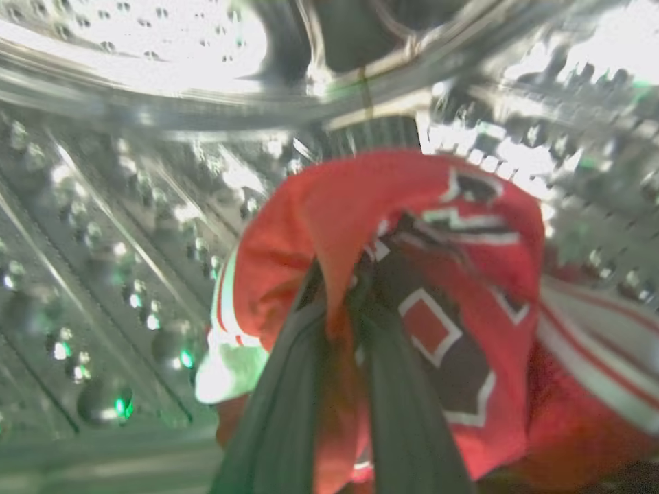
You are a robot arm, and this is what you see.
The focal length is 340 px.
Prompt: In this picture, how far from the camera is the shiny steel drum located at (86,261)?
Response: 23.1 centimeters

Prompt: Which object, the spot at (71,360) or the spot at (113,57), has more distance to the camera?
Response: the spot at (113,57)

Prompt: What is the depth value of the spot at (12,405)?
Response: 19.9 centimeters

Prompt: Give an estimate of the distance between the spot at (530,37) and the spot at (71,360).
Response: 36.6 centimeters

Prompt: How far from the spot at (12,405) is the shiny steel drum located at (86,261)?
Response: 9.1 centimeters

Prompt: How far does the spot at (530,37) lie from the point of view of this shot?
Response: 21.5 centimeters

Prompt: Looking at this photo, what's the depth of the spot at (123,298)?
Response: 23.6 centimeters

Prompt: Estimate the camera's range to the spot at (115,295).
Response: 23.6 centimeters

